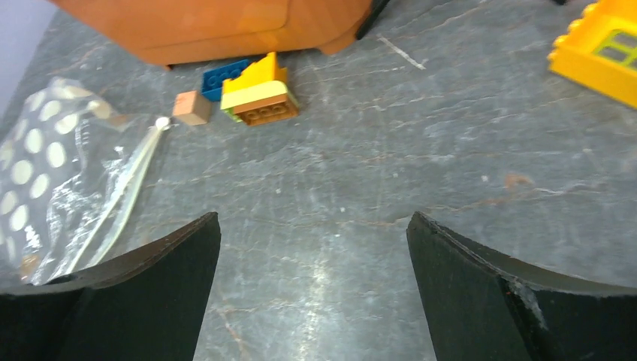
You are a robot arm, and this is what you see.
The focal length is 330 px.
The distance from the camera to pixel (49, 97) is 15.5 inches.
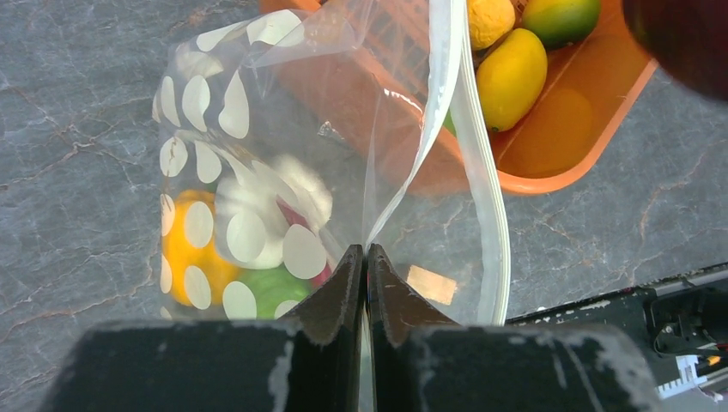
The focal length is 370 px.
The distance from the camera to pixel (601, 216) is 17.7 inches.
